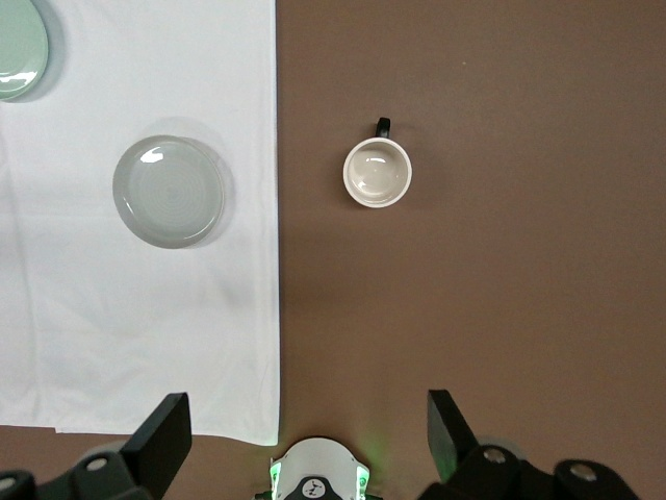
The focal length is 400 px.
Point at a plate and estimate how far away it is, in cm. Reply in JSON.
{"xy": [168, 182], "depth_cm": 65.9}
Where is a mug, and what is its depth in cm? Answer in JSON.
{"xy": [378, 166], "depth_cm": 63.6}
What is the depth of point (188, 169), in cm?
65.2
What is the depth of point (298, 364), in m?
0.718
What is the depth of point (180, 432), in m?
0.140
